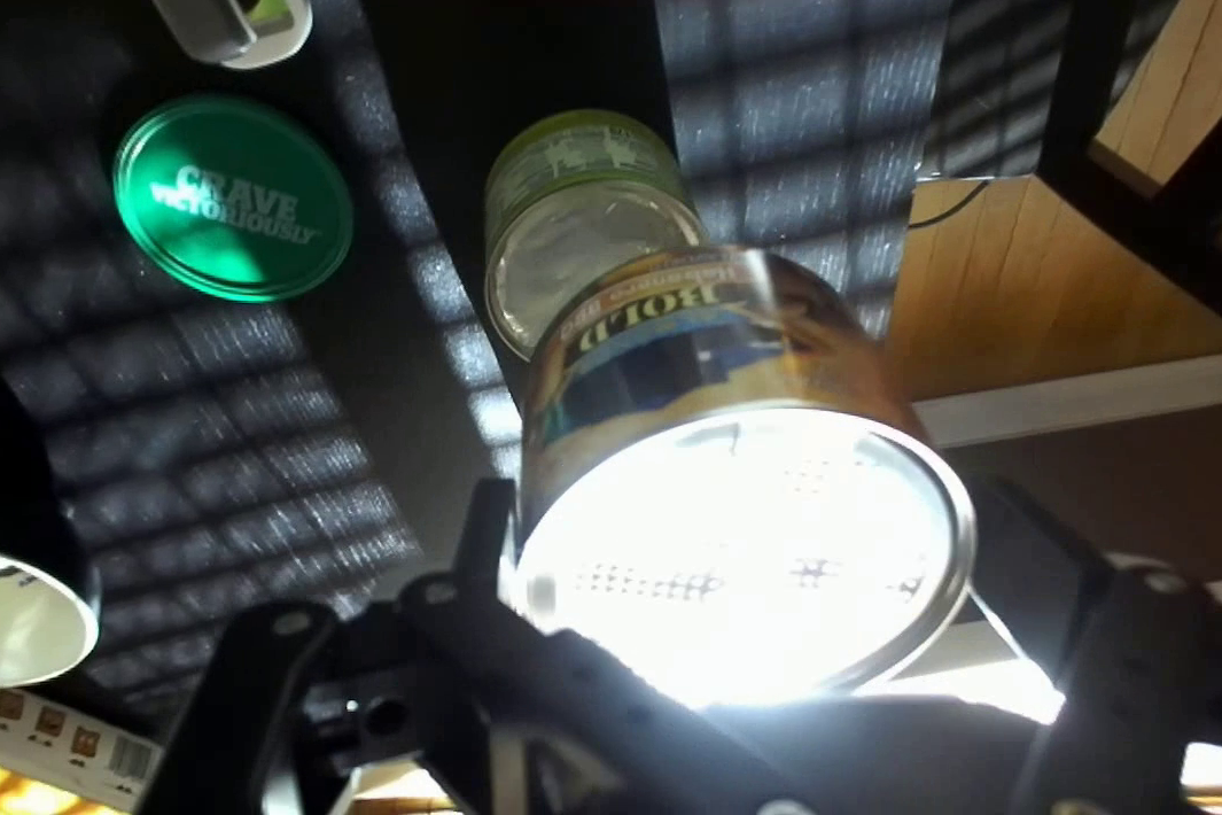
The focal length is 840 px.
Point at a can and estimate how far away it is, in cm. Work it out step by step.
Position in the image: (589, 208)
Edge pixels: (487, 269), (668, 149)
Size in pixels = sqrt((668 - 487)^2 + (269 - 149)^2) = 217 px
Real size ≈ 8.4 cm
Depth = focal length * real size / size in pixels = 840 * 8.4 / 217 = 32.5 cm
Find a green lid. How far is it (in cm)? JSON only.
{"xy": [232, 196], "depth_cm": 32.9}
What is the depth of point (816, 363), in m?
0.147
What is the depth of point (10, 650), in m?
0.428
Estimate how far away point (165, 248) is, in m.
0.341
